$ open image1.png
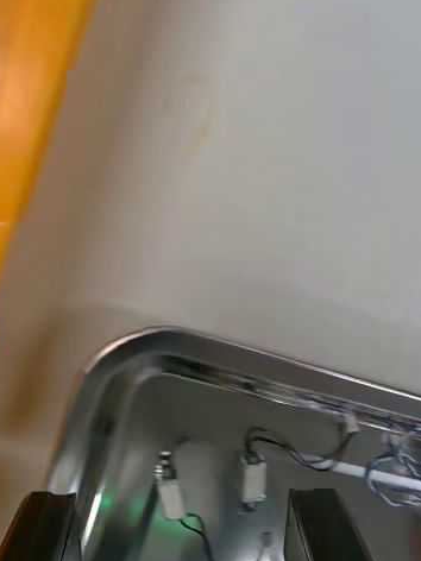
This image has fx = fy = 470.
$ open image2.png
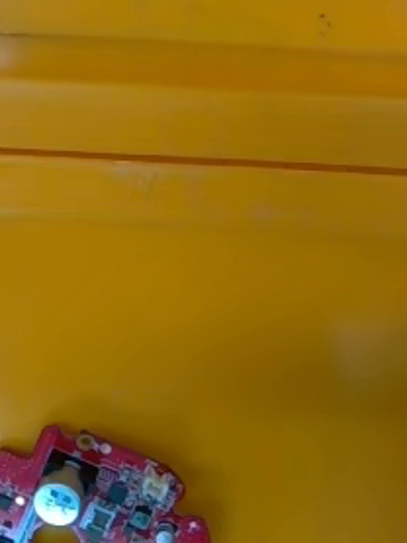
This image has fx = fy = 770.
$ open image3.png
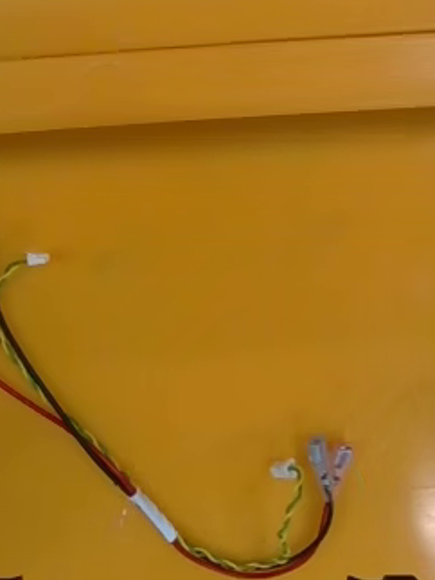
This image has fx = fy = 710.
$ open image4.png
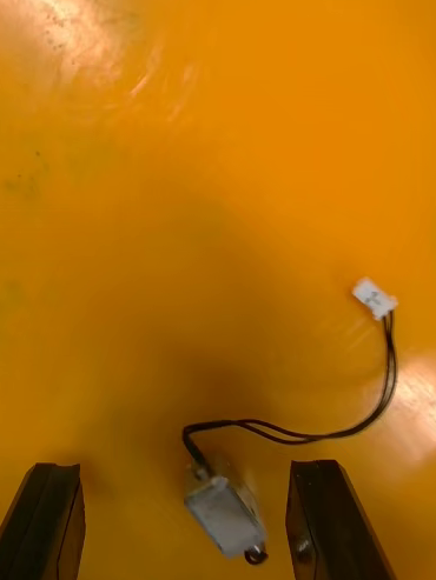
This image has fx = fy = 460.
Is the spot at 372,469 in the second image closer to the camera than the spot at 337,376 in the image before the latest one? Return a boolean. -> False
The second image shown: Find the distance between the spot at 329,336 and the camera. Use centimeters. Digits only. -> 26.2
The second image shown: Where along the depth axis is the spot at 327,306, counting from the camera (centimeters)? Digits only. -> 25.8
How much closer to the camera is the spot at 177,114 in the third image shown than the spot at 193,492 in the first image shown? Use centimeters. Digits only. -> 8.9
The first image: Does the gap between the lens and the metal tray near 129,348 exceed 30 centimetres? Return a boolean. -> False
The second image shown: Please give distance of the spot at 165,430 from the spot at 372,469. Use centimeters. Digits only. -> 7.6
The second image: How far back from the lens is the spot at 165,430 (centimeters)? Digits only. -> 26.7
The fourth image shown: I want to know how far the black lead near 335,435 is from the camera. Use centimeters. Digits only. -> 11.9
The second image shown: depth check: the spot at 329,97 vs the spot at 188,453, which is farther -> spot at 188,453
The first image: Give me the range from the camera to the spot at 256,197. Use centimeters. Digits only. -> 22.4
